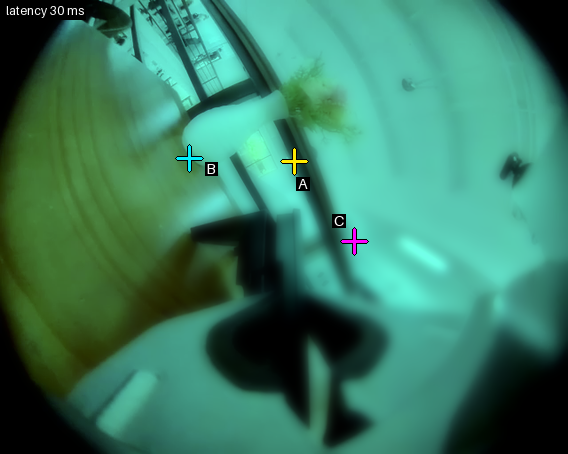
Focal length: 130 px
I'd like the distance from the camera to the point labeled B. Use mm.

199

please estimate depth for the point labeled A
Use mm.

436

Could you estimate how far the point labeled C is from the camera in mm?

4387

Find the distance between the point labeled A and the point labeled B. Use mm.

328

